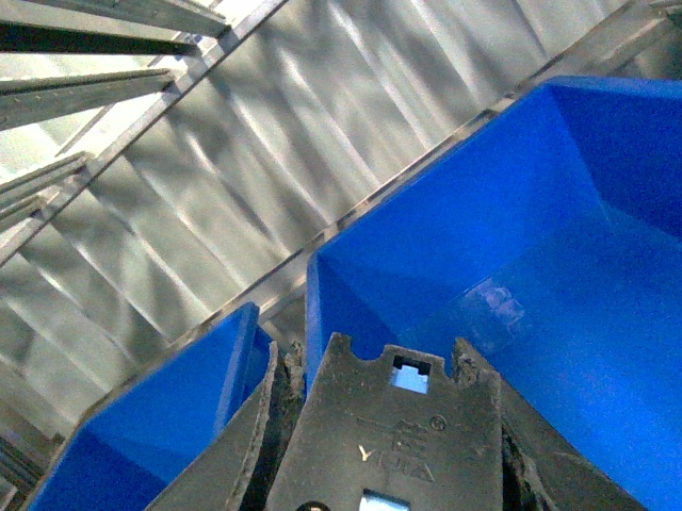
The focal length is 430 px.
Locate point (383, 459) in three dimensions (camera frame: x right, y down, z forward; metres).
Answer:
(0.006, 0.030, 0.064)

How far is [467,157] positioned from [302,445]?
0.509 meters

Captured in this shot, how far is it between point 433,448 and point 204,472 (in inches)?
1.40

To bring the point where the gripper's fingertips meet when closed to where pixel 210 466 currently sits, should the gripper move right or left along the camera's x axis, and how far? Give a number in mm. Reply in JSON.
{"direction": "left", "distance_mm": 28}

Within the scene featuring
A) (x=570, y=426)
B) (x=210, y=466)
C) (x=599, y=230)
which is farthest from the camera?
(x=599, y=230)

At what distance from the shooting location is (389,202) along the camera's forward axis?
54.8 cm

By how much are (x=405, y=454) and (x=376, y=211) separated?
1.634 ft

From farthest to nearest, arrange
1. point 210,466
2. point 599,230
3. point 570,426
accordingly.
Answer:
point 599,230 → point 570,426 → point 210,466

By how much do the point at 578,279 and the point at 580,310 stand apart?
0.045 meters

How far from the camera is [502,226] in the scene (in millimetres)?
557

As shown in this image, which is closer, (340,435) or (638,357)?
(340,435)

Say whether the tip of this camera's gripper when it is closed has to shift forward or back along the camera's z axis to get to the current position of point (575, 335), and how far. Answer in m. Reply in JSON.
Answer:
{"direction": "forward", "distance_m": 0.339}

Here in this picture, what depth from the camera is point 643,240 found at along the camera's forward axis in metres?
0.470

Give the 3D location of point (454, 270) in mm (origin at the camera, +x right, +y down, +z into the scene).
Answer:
(155, 15, 581)

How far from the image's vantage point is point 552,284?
503mm

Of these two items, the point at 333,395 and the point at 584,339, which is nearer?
the point at 333,395

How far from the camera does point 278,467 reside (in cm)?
6.5

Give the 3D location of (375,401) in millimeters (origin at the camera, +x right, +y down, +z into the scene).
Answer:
(6, 25, 74)

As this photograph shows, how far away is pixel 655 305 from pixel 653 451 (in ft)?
0.506

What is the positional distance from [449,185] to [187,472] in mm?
516

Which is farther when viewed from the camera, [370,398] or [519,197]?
[519,197]

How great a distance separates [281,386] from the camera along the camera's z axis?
83 millimetres

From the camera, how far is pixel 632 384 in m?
0.367

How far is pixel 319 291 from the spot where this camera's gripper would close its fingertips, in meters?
0.388

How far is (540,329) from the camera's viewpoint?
47.2 cm

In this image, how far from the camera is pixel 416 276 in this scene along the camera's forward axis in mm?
584

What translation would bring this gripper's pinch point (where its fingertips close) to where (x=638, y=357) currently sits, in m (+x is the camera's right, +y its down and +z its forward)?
(0.262, 0.066, 0.281)
